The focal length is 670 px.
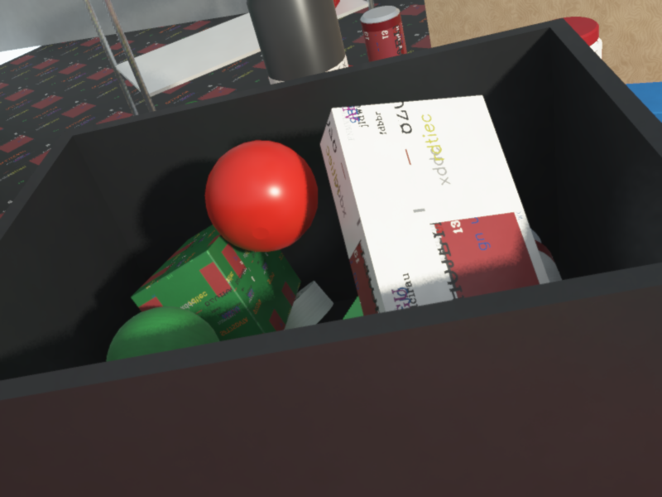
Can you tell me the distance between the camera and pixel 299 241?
23.39 inches

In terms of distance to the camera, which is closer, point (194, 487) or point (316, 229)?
point (194, 487)

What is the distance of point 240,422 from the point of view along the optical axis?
0.301 m

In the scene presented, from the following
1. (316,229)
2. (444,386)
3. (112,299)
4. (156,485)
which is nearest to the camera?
(444,386)

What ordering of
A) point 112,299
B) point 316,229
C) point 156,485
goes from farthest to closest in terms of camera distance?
point 316,229
point 112,299
point 156,485

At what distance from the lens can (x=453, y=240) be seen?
1.229 ft

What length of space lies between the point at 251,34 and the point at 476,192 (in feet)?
4.623

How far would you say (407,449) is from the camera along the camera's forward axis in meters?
0.312

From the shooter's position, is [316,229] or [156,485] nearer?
[156,485]

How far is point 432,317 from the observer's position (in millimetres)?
270

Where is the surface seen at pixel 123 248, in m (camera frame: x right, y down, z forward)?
(-0.182, 0.000, 0.586)

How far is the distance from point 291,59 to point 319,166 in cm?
18.7

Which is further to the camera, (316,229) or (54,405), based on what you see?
(316,229)

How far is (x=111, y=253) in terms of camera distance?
56.0 centimetres

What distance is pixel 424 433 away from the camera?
30.6cm

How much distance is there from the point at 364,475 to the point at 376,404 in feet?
0.168

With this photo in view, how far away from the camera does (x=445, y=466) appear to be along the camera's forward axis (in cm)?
32.0

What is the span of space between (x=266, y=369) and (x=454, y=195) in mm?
165

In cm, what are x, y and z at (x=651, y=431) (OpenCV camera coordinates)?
(14.7, 8.3, 30.6)

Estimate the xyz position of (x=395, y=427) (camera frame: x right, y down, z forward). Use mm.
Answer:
(29, 81, 303)

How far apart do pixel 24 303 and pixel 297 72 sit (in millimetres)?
379

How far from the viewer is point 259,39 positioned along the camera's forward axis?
69.5 cm
